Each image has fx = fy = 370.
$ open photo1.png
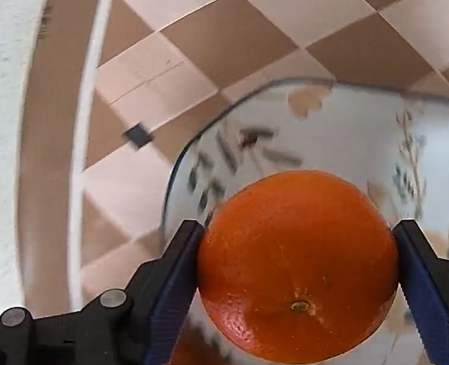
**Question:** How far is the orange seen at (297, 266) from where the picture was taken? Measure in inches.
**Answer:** 3.5 in

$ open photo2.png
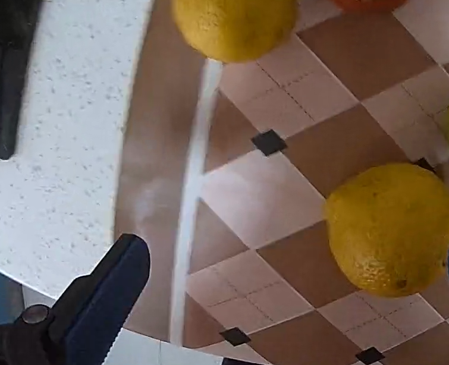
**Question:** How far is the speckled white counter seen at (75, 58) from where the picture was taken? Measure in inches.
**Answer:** 8.2 in

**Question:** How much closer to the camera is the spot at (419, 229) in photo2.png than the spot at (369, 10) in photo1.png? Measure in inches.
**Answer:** 2.1 in

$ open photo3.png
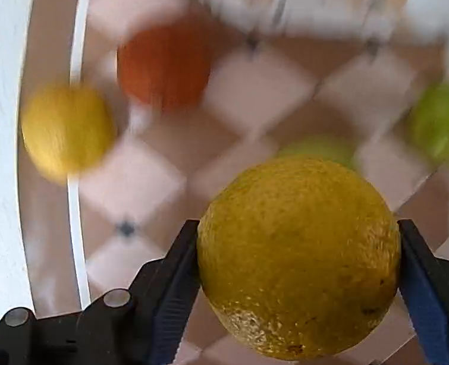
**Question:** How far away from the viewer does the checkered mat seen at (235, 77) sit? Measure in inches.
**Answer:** 8.7 in

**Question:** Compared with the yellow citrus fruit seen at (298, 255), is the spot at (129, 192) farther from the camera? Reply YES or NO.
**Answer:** YES

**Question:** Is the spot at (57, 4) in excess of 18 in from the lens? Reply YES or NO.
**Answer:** NO

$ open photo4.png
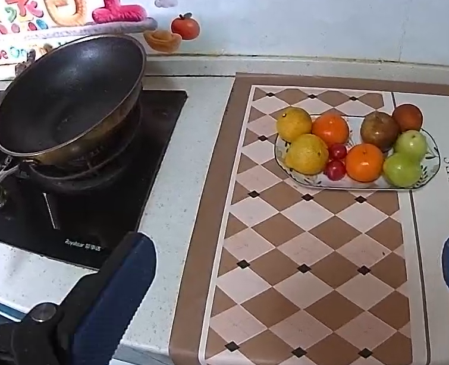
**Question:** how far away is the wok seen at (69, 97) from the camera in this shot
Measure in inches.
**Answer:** 26.7 in

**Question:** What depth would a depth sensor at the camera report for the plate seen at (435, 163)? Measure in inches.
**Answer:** 20.7 in

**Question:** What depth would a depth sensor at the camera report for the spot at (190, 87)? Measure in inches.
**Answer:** 30.0 in

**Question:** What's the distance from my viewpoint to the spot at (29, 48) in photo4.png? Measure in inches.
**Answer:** 32.4 in

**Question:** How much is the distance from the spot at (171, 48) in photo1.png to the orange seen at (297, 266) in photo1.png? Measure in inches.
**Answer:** 6.0 in

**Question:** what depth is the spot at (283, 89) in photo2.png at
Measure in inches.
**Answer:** 7.3 in

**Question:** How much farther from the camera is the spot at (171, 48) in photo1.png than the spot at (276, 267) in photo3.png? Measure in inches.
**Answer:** 4.3 in

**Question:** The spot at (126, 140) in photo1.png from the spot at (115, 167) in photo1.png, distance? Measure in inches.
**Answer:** 0.7 in

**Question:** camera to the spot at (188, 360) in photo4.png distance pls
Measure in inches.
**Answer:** 17.6 in

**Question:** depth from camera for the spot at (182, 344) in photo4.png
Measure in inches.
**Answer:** 17.7 in

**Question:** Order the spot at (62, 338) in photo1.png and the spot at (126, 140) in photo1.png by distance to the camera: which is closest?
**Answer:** the spot at (62, 338) in photo1.png

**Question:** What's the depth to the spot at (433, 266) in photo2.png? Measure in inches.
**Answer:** 5.1 in

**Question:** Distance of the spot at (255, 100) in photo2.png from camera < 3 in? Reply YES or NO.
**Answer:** NO

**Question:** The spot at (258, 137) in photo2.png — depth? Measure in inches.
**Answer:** 7.5 in

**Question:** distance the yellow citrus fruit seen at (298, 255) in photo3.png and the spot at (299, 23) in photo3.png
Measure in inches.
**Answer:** 6.5 in

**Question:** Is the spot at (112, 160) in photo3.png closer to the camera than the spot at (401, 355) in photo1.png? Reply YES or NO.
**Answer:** NO

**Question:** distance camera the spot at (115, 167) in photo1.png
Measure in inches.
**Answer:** 8.1 in

